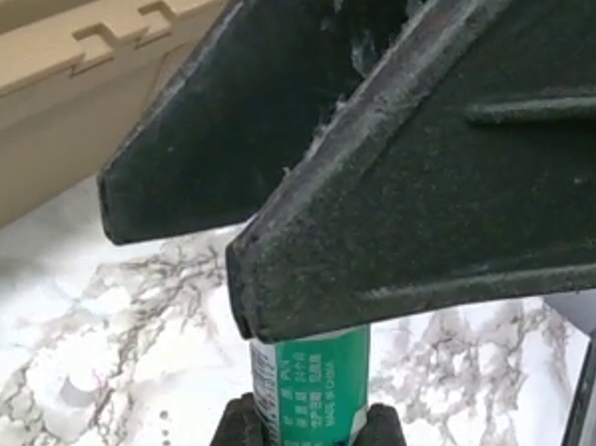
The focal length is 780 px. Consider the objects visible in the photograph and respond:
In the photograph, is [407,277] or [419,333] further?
[419,333]

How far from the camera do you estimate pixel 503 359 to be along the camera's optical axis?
0.676 meters

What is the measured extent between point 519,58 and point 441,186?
1.9 cm

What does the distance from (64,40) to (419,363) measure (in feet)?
1.232

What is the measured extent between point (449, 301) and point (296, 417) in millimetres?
35

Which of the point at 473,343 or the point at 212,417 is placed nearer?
the point at 212,417

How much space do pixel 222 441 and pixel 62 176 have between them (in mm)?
456

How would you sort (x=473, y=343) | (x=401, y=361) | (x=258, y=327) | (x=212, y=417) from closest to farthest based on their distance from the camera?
(x=258, y=327)
(x=212, y=417)
(x=401, y=361)
(x=473, y=343)

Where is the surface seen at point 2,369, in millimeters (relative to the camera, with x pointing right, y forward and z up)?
(-172, 462, -86)

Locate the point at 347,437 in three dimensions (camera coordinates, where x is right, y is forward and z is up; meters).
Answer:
(0.008, 0.125, -0.035)

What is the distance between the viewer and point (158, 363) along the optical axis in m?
0.514

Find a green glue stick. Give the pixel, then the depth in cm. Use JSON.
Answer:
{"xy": [311, 437], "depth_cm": 12.3}

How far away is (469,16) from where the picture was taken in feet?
0.306

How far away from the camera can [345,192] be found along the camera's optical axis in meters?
0.091

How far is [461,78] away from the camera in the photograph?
9.5cm

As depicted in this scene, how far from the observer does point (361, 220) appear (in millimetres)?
93

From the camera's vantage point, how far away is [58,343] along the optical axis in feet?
1.610

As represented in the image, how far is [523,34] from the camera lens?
0.098 meters
